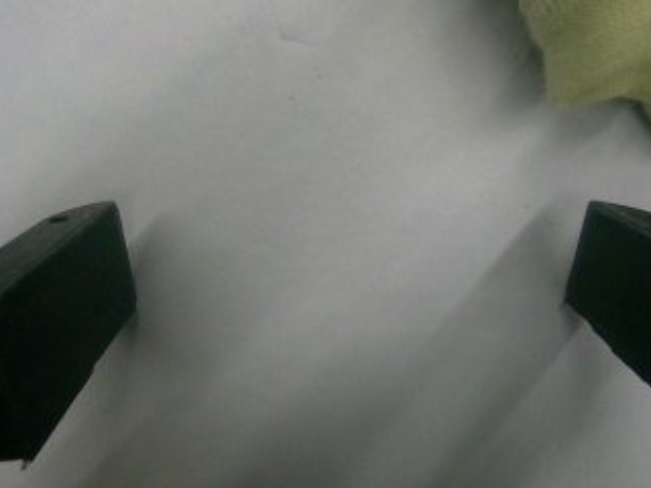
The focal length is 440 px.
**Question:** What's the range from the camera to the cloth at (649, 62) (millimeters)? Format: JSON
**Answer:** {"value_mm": 79}

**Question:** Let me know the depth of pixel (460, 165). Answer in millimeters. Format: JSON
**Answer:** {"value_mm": 99}

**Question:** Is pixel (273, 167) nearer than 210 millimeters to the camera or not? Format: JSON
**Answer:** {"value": true}

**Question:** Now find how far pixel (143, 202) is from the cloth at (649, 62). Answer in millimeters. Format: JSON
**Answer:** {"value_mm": 102}

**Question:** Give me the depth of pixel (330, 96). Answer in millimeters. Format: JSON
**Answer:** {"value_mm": 99}

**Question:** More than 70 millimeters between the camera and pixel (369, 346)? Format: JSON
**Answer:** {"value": true}

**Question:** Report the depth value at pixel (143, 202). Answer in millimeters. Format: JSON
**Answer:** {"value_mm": 96}

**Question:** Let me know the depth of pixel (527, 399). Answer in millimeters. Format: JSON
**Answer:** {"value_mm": 95}

